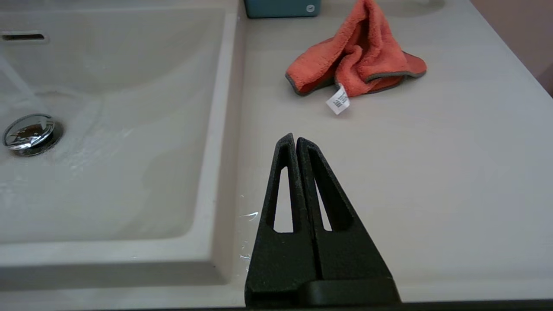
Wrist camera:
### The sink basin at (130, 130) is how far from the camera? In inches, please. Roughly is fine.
15

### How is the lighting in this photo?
The lighting is rather dim and soft, though the main objects can still be made out.

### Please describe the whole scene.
A black two-fingered gripper reaches in from the bottom over a pale counter, with its fingertips close together. A white sink with a shiny round drain is on the left, and a crumpled orange-red cloth with a dark edge and a white tag lies near the top. Part of a teal object shows at the top edge beside the sink.

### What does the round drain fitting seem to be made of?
Shiny, chrome-like metal

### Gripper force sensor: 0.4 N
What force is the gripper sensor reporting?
The gripper force sensor is reporting 0.4 N.

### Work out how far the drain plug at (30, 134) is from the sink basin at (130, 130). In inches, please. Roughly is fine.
5

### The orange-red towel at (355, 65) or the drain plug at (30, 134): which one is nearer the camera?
orange-red towel

